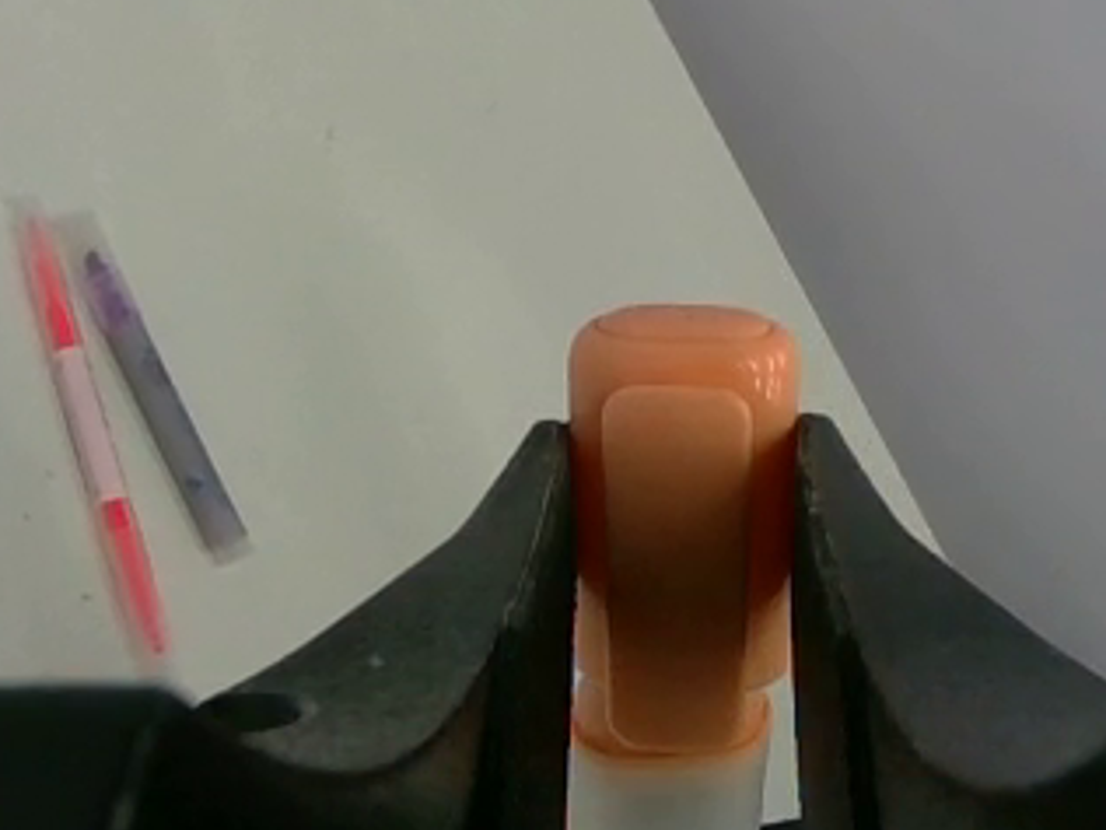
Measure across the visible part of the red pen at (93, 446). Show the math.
Physical size ≈ 14.2 cm
Edge pixels: (25, 211), (155, 655)
Apparent size = √((155 - 25)² + (655 - 211)²) = 463 px
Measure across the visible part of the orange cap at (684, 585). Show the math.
Physical size ≈ 4.7 cm
Edge pixels: (684, 306), (684, 751)
Apparent size = 751 - 306 = 445 px
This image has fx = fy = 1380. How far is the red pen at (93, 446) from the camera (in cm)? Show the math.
Distance = focal length × physical size / apparent size = 1380 × 14.2 / 463 = 42.3 cm
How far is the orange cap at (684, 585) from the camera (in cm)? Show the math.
Distance = focal length × physical size / apparent size = 1380 × 4.7 / 445 = 14.6 cm
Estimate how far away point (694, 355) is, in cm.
13.5
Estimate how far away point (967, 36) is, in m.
0.77
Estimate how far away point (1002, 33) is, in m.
0.76
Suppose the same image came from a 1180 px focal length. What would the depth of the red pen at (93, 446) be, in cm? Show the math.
Distance = focal length × physical size / apparent size = 1180 × 14.2 / 463 = 36.2 cm
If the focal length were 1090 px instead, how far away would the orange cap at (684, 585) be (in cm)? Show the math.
Distance = focal length × physical size / apparent size = 1090 × 4.7 / 445 = 11.5 cm
